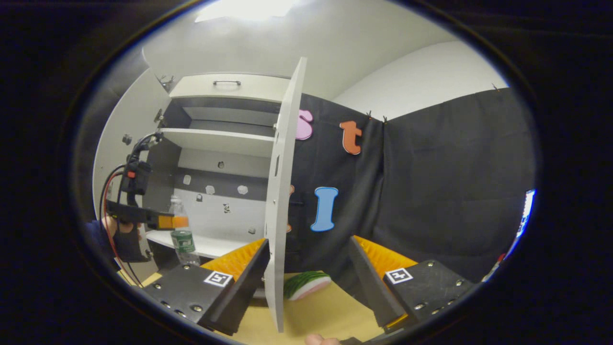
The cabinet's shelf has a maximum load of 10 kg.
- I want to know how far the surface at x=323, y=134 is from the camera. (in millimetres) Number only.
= 907
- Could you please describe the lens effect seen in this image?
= Fisheye distortion with dark edges
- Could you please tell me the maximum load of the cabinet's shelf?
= 10 kg
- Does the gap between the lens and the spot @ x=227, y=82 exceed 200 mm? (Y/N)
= Y
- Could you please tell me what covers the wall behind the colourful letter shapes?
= Black fabric
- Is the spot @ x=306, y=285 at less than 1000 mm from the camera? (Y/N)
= Y
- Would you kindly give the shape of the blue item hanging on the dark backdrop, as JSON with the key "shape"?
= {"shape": "letter I"}
